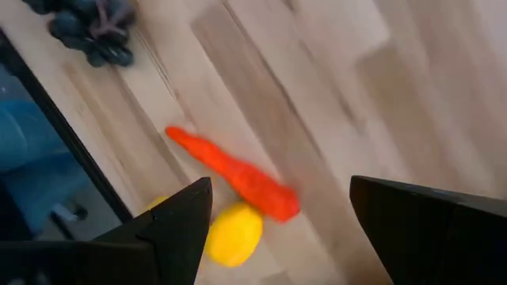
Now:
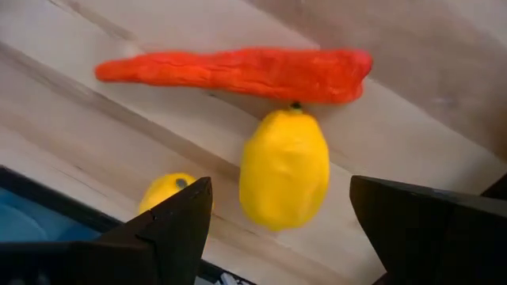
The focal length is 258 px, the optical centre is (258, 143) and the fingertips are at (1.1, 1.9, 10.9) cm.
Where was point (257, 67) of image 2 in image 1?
[247, 180]
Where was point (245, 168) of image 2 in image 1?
[215, 224]
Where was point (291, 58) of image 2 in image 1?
[265, 187]
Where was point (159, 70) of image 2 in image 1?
[200, 151]
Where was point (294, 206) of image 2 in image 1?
[229, 257]
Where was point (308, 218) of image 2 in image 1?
[233, 266]
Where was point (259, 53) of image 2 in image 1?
[252, 174]
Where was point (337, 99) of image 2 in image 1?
[276, 219]
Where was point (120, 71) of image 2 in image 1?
[179, 137]
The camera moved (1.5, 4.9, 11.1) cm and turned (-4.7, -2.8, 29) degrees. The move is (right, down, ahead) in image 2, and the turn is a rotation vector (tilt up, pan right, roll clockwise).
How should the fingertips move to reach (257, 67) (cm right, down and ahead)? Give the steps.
Match in image 1: (247, 180)
Lens distortion: small
Corrected for the turn = (247, 180) rotated by (4.7, 2.8, -29) degrees = (273, 157)
Shift in y = 157 - 67 = 90 px
Pixels from centre = 157 - 143 = 14 px
Depth = (focal length · move down - pixels from centre · move ahead) / shift = (258 · 4.9 - 14 · 11.1) / 90 = (1264.2 - 155.4) / 90 = 1108.8 / 90 = 12.3 cm
Right of the camera = (x - centre x) · depth / focal length = (257 - 258) · 12.3 / 258 = 0.0 cm
Down from the camera = (y - centre y) · depth / focal length = (67 - 143) · 12.3 / 258 = -3.6 cm
From the fingertips = (right, down, depth) - fingertips = (0.0, -3.6, 12.3) - (1.1, 1.9, 10.9) = (-1.1, -5.5, 1.4) cm
Is that point where the fingertips would close? no
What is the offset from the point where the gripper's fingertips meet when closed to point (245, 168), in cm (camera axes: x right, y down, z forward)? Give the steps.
Match in image 1: (215, 224)
Lens distortion: small
Corrected for the turn = (215, 224) rotated by (4.7, 2.8, -29) degrees = (266, 209)
Shift in y = 209 - 168 = 41 px
Pixels from centre = 209 - 143 = 66 px
Depth = (focal length · move down - pixels from centre · move ahead) / shift = (258 · 4.9 - 66 · 11.1) / 41 = (1264.2 - 732.6) / 41 = 531.6 / 41 = 13.0 cm
Right of the camera = (x - centre x) · depth / focal length = (245 - 258) · 13.0 / 258 = -0.7 cm
Down from the camera = (y - centre y) · depth / focal length = (168 - 143) · 13.0 / 258 = 1.3 cm
From the fingertips = (right, down, depth) - fingertips = (-0.7, 1.3, 13.0) - (1.1, 1.9, 10.9) = (-1.8, -0.6, 2.1) cm
Is that point where the fingertips would close? no
